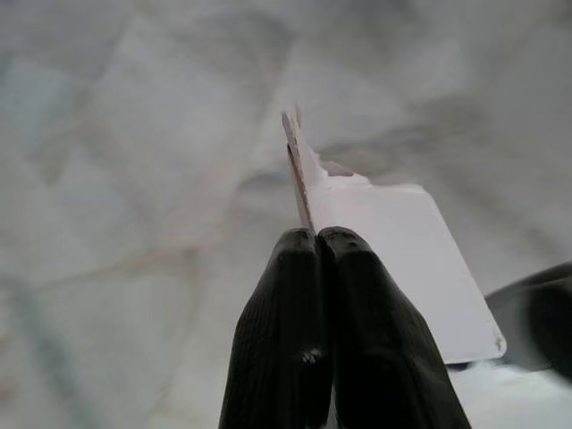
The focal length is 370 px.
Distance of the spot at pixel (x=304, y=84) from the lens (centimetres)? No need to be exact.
85 cm
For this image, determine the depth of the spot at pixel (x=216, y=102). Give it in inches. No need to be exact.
33 in
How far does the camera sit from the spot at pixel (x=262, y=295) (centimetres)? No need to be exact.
7 cm
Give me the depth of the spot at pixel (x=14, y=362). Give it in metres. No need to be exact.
0.82 m
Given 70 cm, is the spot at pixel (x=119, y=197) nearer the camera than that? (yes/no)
no
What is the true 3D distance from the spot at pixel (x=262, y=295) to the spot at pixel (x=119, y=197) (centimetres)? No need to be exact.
86 cm
